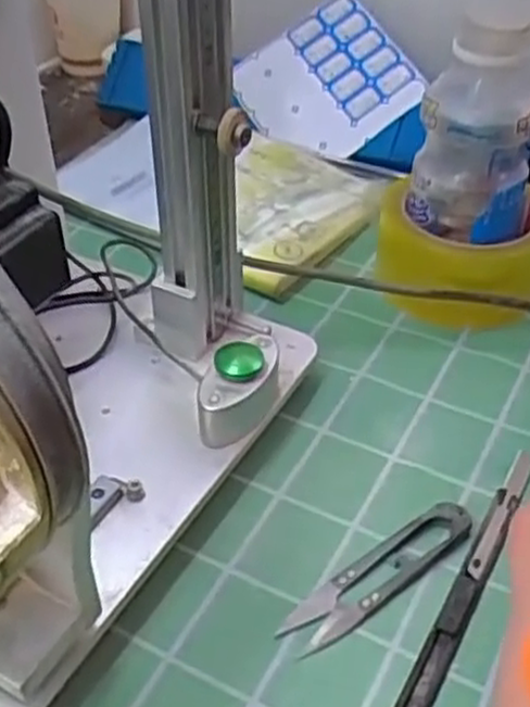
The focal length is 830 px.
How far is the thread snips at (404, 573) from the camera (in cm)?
35.5
